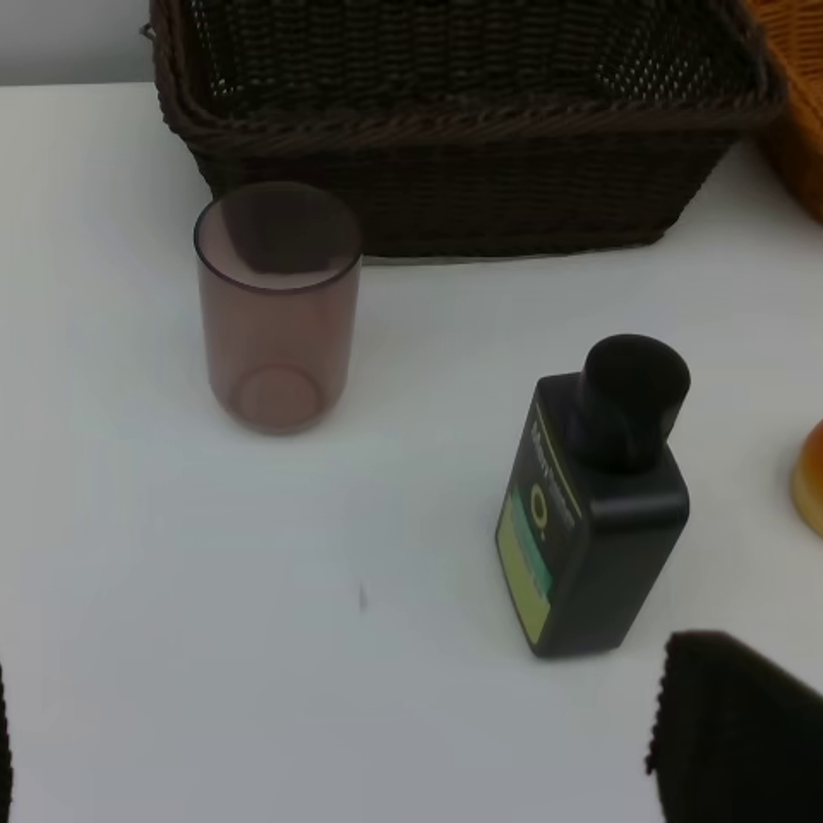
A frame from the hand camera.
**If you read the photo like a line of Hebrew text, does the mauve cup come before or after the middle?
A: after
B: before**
A

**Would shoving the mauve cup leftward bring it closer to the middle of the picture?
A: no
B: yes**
A

